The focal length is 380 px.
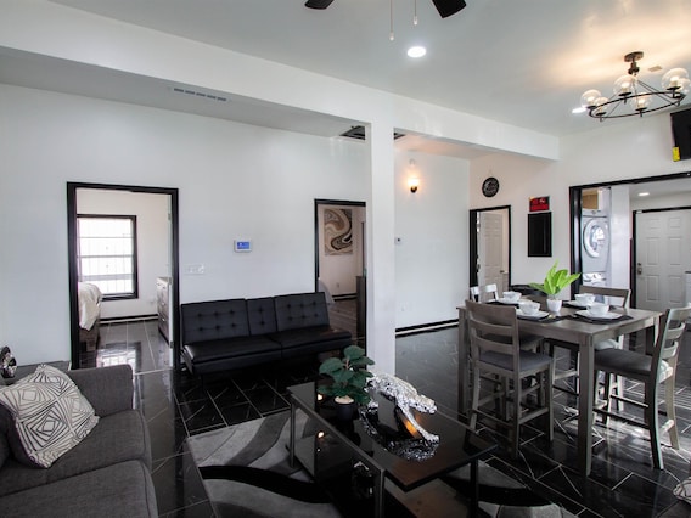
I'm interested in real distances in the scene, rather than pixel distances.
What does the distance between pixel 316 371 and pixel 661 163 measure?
5.06 m

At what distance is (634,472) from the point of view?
2353 mm

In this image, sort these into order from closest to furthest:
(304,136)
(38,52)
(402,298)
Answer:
(38,52) < (304,136) < (402,298)

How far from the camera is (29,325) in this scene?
12.4 ft

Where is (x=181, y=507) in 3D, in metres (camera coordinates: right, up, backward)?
(-0.92, -1.40, -2.13)

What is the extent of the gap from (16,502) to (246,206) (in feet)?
12.4

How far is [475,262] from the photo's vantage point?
6.89 meters

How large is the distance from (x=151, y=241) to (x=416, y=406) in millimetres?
7366

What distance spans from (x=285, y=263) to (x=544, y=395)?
3375mm

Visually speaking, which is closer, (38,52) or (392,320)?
(38,52)

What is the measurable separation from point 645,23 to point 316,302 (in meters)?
4.15

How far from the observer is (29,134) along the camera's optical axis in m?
3.73

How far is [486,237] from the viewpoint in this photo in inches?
273

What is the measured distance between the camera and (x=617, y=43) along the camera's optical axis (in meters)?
3.13

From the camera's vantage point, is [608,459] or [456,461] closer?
[456,461]

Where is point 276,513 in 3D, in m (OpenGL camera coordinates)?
(-0.38, -1.40, -2.08)

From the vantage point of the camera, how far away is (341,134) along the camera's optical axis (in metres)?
5.30

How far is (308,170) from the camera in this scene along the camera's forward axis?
17.3ft

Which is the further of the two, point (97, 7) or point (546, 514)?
point (97, 7)

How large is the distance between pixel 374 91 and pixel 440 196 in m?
3.14

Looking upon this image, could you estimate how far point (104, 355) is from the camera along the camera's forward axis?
517 centimetres

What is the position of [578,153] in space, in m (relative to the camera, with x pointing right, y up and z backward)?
(3.47, 1.57, -5.58)

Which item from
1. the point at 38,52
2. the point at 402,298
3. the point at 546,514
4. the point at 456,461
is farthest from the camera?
the point at 402,298
